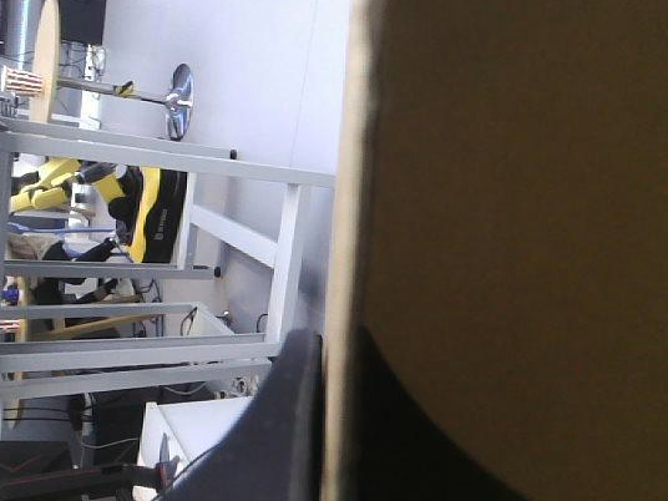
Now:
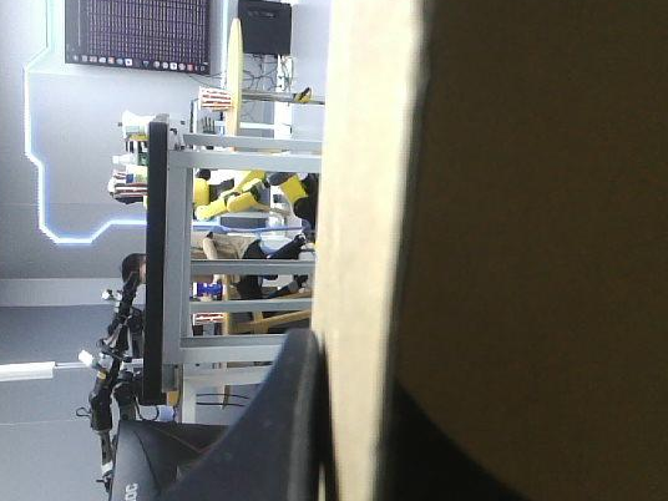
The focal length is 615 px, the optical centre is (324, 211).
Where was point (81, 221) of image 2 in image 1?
out of view
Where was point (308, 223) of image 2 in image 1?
[123, 225]
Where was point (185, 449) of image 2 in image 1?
out of view
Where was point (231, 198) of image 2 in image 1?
[37, 193]
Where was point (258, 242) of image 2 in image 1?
[61, 243]
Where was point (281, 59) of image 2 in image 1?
[91, 48]
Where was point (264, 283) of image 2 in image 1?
[67, 289]
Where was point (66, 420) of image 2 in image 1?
out of view
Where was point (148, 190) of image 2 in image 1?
out of view
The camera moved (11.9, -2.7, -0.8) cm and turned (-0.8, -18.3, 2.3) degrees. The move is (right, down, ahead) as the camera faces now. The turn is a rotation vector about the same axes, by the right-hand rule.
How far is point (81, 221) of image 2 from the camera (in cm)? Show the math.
Same point in image 1: out of view, so can't triangulate
Depth ~ 581.6 cm
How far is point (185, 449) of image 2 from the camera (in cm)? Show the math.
Same point in image 1: out of view, so can't triangulate
Depth ~ 164.1 cm
